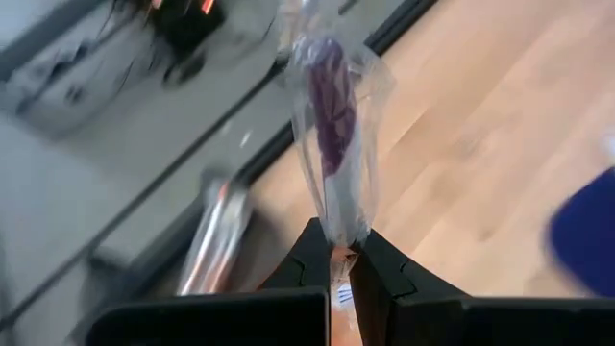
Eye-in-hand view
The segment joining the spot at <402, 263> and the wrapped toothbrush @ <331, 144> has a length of four centimetres.
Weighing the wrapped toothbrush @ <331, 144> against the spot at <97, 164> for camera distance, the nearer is the wrapped toothbrush @ <331, 144>.
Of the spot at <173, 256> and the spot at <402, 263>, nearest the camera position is the spot at <402, 263>.
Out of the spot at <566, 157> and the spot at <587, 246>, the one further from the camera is the spot at <566, 157>.
